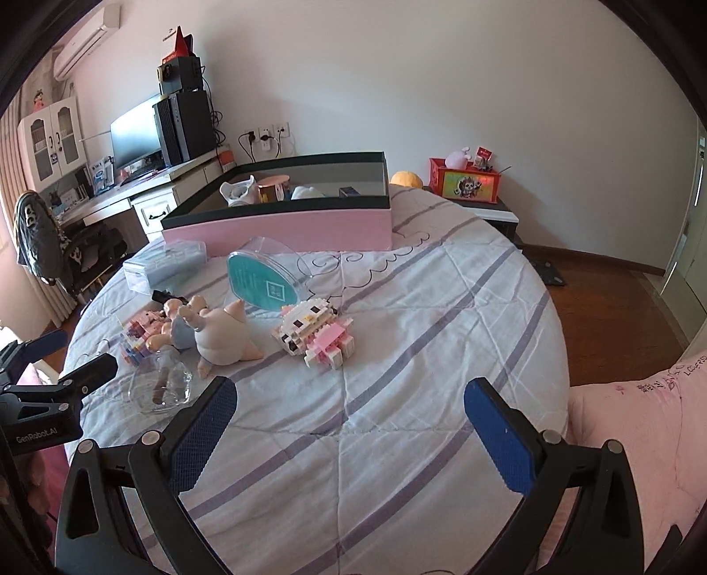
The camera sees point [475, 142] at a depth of 112.6 centimetres.
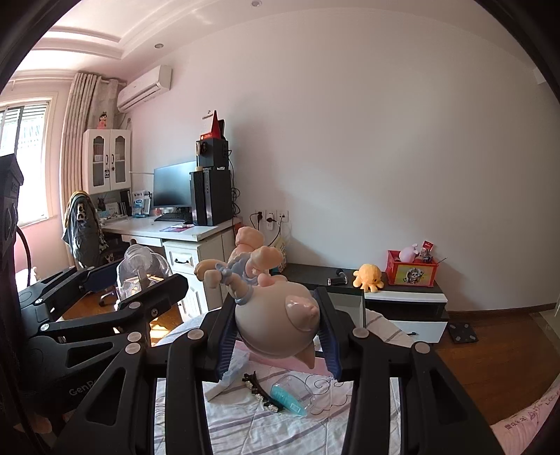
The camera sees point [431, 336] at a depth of 99.9 centimetres.
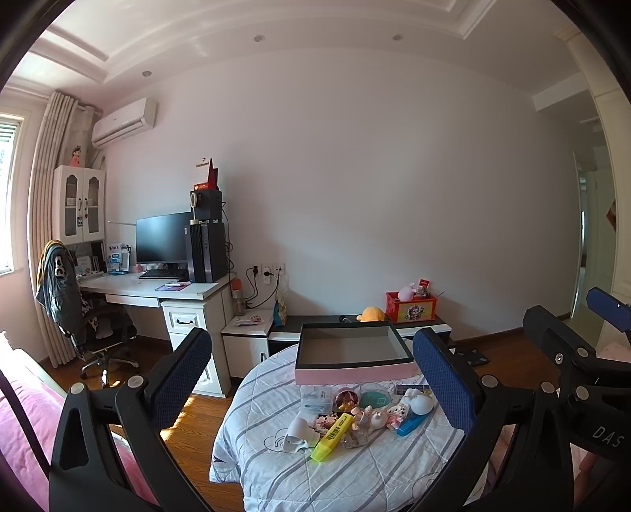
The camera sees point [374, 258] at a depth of 167.5 centimetres.
